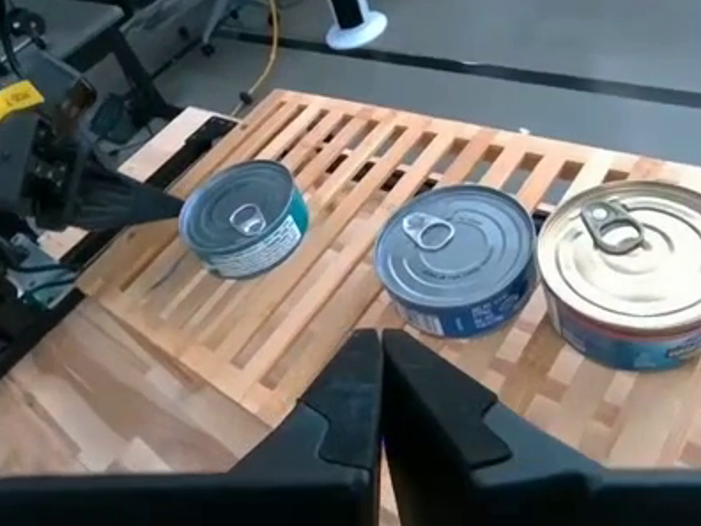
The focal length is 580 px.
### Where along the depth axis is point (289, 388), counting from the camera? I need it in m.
0.321 m

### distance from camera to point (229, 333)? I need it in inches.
14.2 in

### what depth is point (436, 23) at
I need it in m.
2.577 m

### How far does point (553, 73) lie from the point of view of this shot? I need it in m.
2.107 m

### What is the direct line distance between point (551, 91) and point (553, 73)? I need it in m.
0.110 m

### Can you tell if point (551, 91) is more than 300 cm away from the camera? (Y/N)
N

